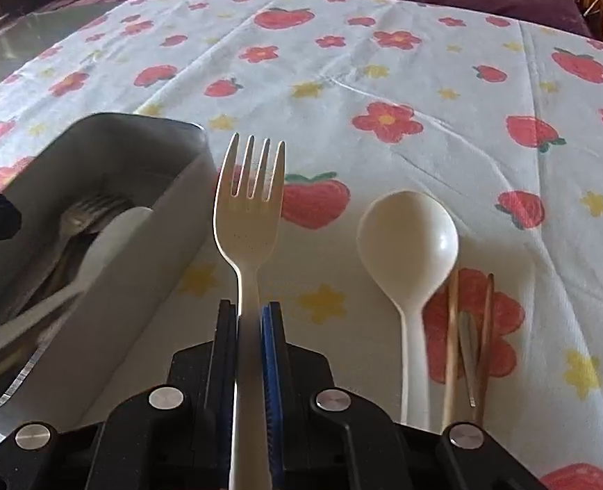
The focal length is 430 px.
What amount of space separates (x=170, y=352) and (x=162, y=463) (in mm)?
152

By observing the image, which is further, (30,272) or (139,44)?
(139,44)

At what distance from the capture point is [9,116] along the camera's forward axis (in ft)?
1.366

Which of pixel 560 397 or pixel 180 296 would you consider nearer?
pixel 560 397

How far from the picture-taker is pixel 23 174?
0.240 m

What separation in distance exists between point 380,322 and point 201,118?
240mm

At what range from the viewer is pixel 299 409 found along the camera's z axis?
3.27 inches

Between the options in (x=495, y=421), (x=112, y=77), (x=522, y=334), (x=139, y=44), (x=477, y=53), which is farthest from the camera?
(x=139, y=44)

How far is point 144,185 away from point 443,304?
0.220 meters

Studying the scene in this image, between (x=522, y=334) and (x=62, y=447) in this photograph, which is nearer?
(x=62, y=447)

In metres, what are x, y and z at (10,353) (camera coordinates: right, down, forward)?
(-0.165, 0.067, 0.200)

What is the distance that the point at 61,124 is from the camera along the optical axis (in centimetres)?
38.1

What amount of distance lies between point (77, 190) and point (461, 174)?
0.282 metres

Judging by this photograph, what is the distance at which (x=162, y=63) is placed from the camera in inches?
17.60

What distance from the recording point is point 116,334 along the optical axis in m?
0.197

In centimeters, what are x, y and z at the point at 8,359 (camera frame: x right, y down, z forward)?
(-16.7, 7.1, 20.1)

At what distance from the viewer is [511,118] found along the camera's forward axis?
325 mm

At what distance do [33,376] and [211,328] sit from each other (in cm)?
9.7

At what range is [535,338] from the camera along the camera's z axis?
0.657 ft

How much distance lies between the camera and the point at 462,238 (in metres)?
0.248

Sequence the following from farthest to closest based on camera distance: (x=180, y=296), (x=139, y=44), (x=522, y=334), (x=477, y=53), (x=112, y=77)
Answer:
(x=139, y=44) > (x=112, y=77) > (x=477, y=53) > (x=180, y=296) > (x=522, y=334)

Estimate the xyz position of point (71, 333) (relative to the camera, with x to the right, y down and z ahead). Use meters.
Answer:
(-0.099, 0.041, 0.166)

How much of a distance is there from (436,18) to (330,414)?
541mm
